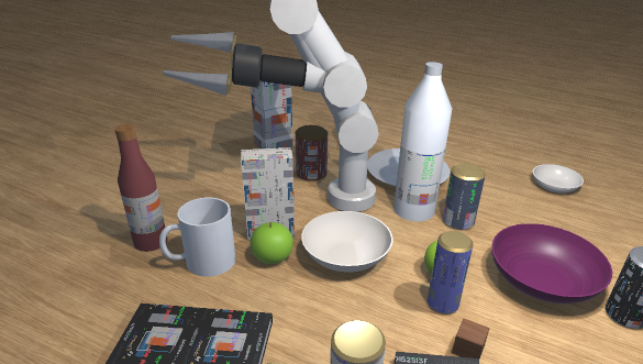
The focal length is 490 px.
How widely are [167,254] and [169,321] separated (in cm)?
14.0

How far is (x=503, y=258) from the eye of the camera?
874 millimetres

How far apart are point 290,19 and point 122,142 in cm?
33.8

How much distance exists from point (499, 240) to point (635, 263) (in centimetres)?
22.8

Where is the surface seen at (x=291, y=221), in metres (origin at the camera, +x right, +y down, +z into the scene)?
(-0.056, 0.076, 0.933)

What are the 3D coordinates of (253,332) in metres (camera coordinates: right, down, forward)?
(-0.100, 0.222, 0.718)

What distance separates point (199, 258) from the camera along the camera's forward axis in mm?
835

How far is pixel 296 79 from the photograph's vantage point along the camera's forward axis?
895mm

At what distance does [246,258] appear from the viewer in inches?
35.27

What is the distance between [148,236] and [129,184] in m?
0.111

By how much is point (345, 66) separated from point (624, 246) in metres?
0.648

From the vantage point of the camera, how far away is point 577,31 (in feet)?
8.051

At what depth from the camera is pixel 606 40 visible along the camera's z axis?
232.0 centimetres

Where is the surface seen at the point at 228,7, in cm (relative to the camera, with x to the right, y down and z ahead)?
(-48.9, -91.5, 269.1)

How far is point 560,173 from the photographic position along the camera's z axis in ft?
3.795

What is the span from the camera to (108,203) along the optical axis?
1.048 m

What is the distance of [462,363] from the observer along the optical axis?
67.1 centimetres
